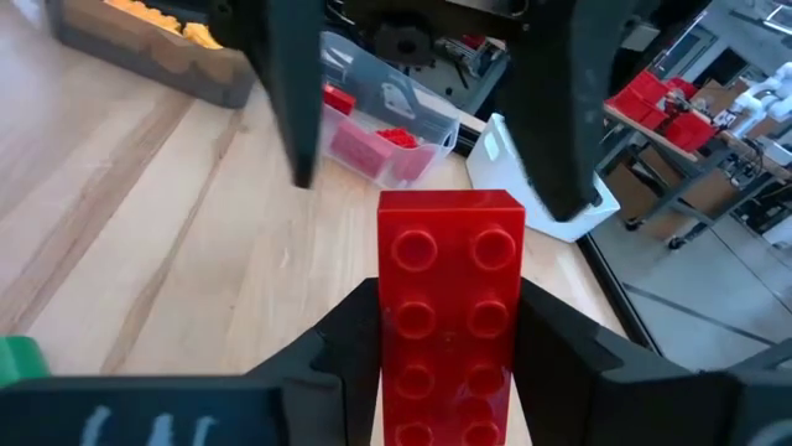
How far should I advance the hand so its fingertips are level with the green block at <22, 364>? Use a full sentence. The remaining forward travel before the fingers are even with the green block at <22, 364> is 4.3 centimeters.
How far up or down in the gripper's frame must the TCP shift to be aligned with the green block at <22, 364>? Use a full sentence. In gripper coordinates, the vertical correction needed to align with the green block at <22, 364> is 6.0 centimeters down.
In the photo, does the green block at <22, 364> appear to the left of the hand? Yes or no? yes
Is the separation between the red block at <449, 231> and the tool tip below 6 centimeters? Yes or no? yes
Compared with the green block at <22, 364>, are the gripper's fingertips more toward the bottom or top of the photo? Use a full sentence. The gripper's fingertips are closer to the top edge than the green block at <22, 364>.
